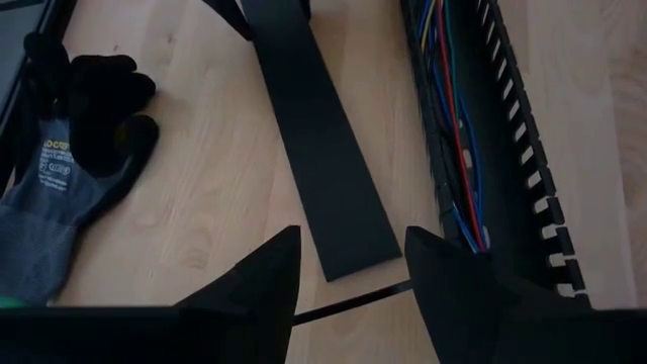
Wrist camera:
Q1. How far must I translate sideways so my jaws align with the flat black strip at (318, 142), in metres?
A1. 0.016 metres left.

